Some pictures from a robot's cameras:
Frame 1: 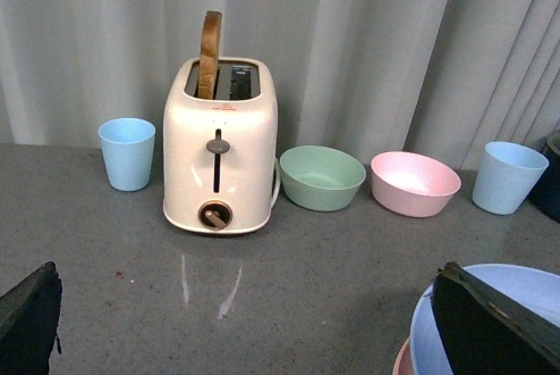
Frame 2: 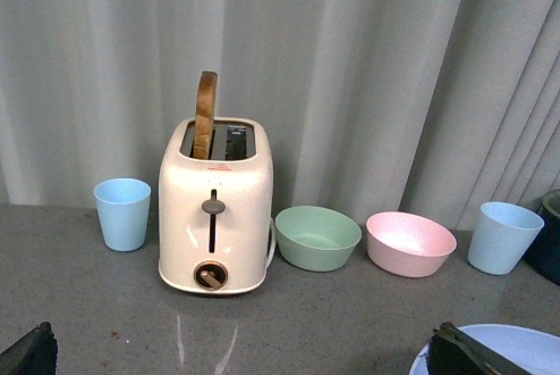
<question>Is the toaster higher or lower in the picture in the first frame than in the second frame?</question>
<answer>Higher</answer>
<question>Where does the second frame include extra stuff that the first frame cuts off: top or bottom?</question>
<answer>Top</answer>
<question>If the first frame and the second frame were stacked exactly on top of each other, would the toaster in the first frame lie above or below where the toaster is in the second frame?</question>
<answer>Above</answer>
